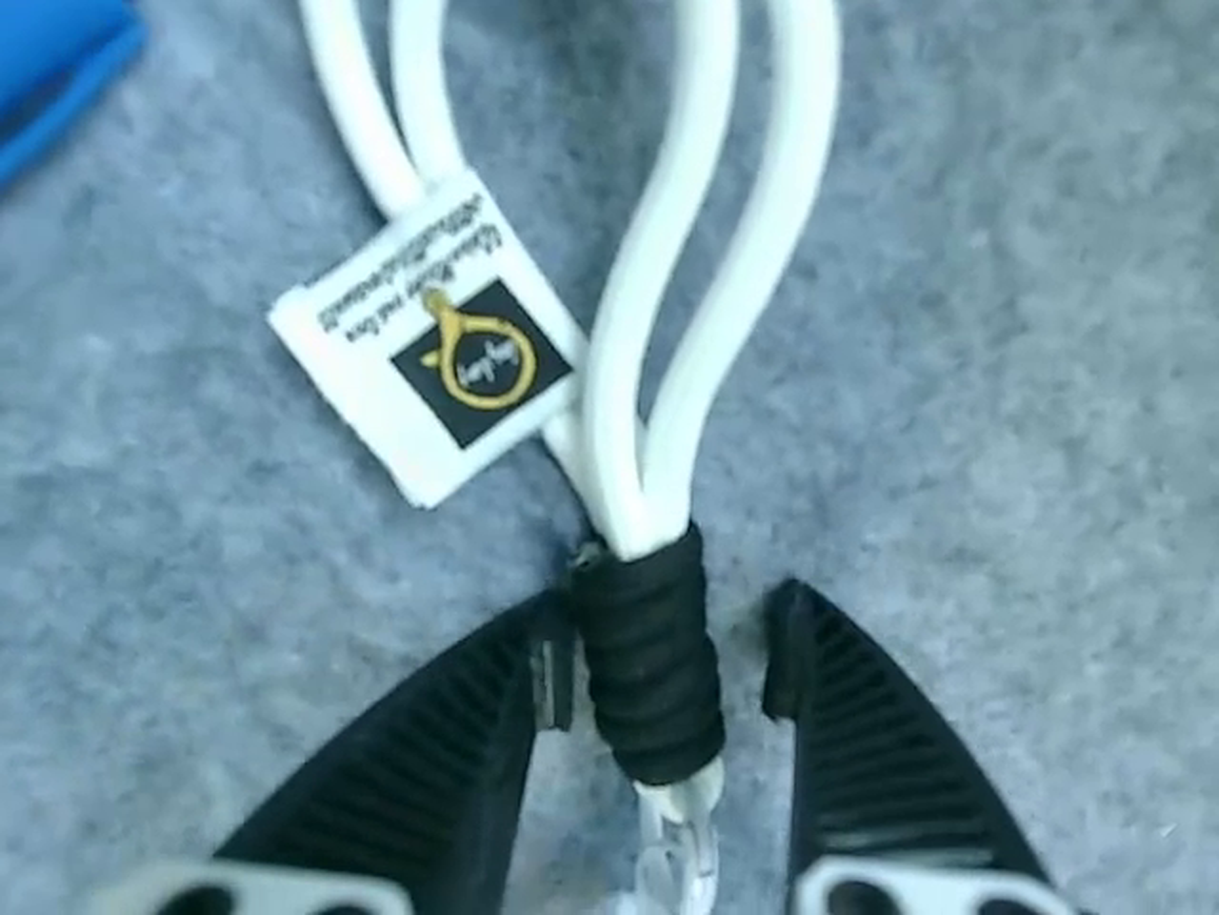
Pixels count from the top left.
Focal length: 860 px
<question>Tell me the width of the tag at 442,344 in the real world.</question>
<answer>~3.3cm</answer>
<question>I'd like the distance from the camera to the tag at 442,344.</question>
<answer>~11.8cm</answer>
